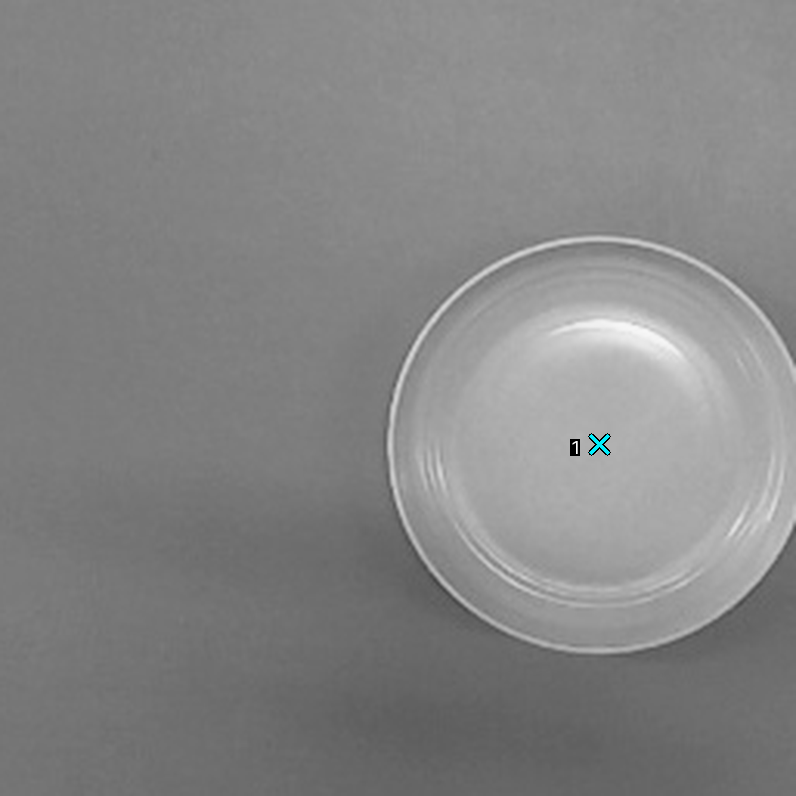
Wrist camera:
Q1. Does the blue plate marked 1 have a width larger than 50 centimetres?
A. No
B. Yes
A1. A.

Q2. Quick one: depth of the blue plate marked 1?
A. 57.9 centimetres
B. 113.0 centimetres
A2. A.

